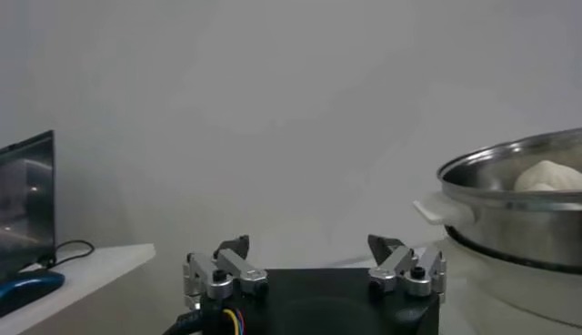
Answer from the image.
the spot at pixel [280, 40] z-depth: 645mm
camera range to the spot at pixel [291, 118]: 664mm
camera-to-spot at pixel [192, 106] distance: 685mm
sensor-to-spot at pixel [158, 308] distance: 761mm
